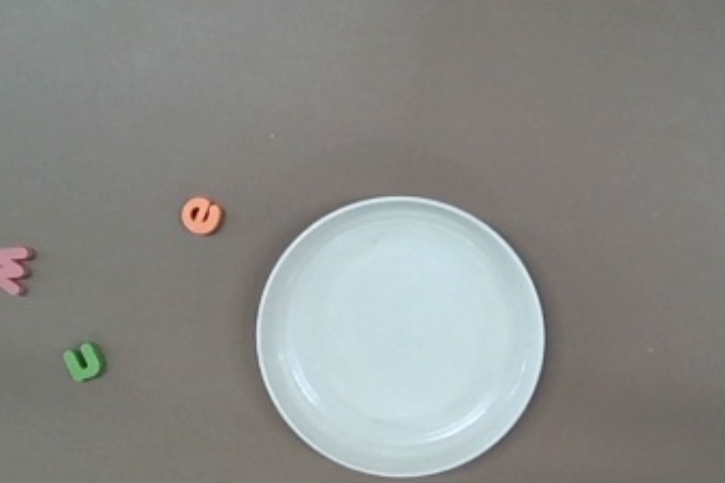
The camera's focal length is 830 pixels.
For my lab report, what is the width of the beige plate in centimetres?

20.2 cm.

